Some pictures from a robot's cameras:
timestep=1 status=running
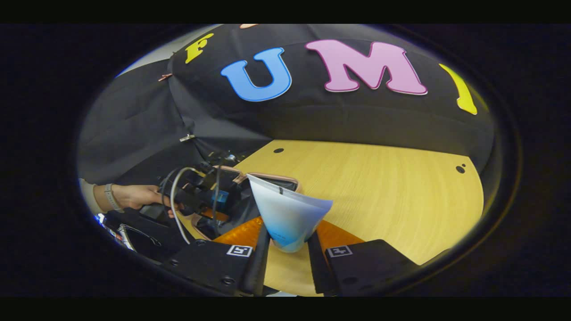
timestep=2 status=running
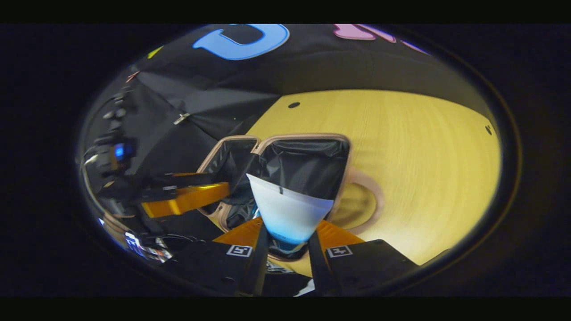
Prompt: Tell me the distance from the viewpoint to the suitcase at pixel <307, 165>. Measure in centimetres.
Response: 32.1 cm.

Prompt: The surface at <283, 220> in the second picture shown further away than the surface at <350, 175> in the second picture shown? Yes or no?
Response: No.

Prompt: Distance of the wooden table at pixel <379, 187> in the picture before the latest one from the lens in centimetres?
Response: 33.8 cm.

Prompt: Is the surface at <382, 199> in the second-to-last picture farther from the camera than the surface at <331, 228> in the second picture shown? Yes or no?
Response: Yes.

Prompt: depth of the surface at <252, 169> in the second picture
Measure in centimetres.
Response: 32.9 cm.

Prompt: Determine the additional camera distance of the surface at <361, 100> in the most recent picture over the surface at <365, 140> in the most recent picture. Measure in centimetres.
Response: 6.4 cm.

